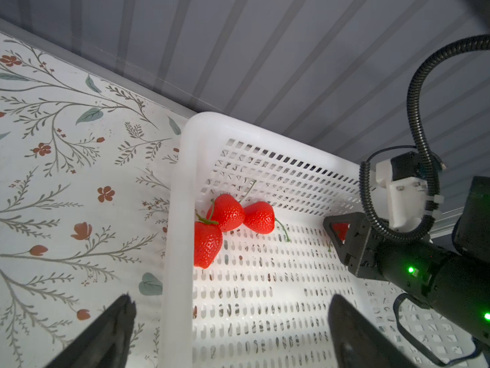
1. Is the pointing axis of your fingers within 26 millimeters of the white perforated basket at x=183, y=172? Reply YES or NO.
NO
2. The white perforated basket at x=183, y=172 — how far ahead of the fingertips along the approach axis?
around 8.4 centimeters
